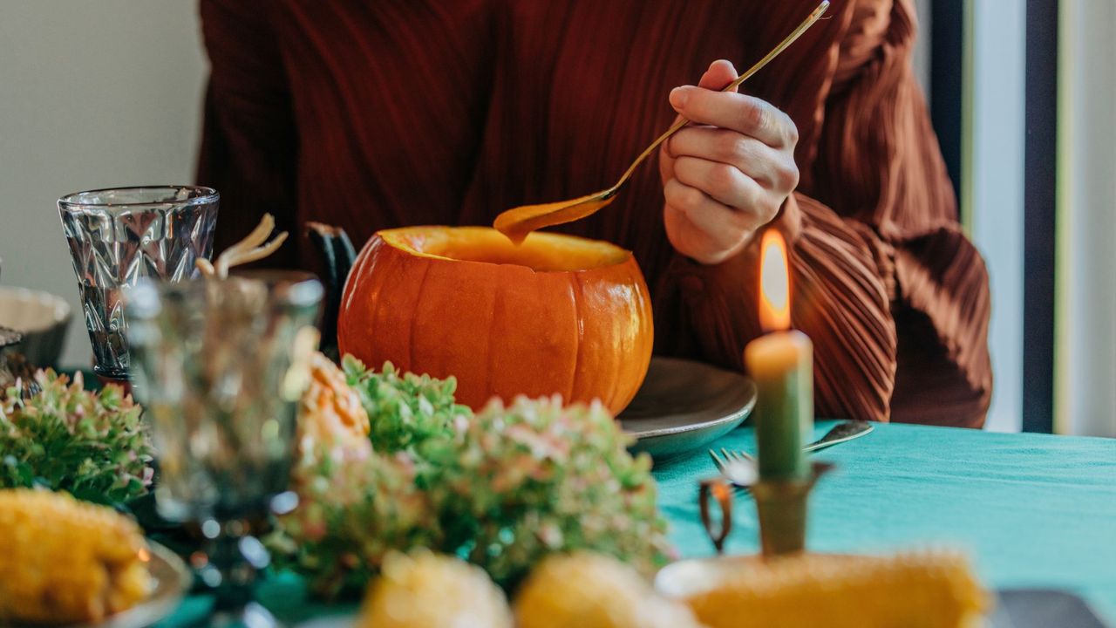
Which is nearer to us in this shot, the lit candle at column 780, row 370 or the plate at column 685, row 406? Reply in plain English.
Of the lit candle at column 780, row 370 and the plate at column 685, row 406, nearest the camera position is the lit candle.

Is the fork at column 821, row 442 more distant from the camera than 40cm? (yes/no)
Yes

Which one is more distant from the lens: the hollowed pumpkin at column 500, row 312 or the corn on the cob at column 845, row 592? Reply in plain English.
Measured from the camera, the farther of the hollowed pumpkin at column 500, row 312 and the corn on the cob at column 845, row 592 is the hollowed pumpkin.

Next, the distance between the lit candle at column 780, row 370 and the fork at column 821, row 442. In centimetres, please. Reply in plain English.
Between the lit candle at column 780, row 370 and the fork at column 821, row 442, the distance is 32cm.

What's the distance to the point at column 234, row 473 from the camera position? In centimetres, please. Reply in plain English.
The z-distance from the camera to the point at column 234, row 473 is 71cm.

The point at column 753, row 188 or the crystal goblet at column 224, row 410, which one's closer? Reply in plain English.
Between the crystal goblet at column 224, row 410 and the point at column 753, row 188, the one closer to the camera is the crystal goblet at column 224, row 410.

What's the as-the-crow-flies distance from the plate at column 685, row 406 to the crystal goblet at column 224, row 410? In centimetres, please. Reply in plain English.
In the real scene, the plate at column 685, row 406 and the crystal goblet at column 224, row 410 are separated by 48cm, point to point.

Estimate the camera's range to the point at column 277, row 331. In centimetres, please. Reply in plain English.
The range from the camera to the point at column 277, row 331 is 71cm.

